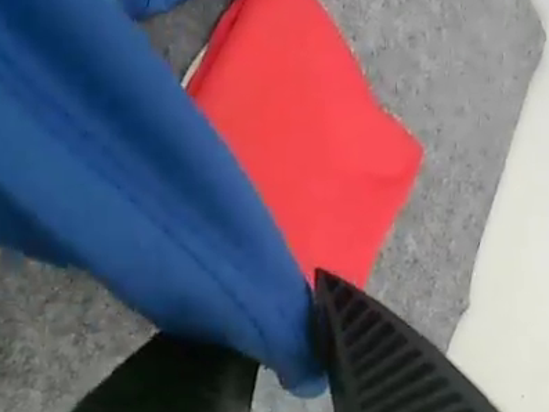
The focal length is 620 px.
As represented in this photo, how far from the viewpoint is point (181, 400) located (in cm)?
9.8

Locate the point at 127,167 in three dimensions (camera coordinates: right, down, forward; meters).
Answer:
(-0.022, -0.006, 0.098)

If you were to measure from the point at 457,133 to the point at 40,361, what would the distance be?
1.192ft

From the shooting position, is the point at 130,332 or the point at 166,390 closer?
the point at 166,390

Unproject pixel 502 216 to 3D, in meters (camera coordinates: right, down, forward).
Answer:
(0.213, 0.010, 0.564)

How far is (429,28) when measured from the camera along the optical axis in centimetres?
45.6

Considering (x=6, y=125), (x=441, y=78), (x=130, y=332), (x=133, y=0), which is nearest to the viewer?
(x=6, y=125)

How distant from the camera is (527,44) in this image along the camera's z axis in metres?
0.60

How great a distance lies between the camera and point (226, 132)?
0.26 metres

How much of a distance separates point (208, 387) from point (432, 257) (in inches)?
16.27

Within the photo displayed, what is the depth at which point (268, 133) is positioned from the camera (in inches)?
10.92

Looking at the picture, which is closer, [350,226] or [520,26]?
[350,226]

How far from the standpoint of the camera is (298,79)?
0.968 feet

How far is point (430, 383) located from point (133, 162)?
0.188ft

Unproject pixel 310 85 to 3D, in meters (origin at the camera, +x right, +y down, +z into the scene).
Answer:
(0.017, -0.059, 0.301)

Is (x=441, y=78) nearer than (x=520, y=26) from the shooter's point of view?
Yes

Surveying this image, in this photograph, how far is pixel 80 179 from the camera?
9.5 cm

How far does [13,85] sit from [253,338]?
56 mm

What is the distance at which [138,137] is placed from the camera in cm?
9.6

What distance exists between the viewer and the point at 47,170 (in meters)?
0.09

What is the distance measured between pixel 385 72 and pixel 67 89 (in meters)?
0.35

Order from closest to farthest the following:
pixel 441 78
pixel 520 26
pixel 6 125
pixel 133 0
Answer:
pixel 6 125 < pixel 133 0 < pixel 441 78 < pixel 520 26
